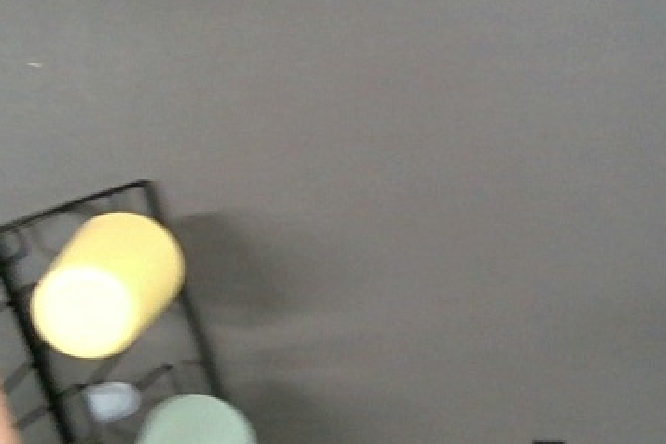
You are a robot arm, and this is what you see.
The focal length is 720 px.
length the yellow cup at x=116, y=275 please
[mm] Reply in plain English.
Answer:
The length of the yellow cup at x=116, y=275 is about 103 mm.
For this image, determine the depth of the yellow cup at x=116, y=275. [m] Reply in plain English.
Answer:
The camera sees the yellow cup at x=116, y=275 at a depth of 0.409 m.
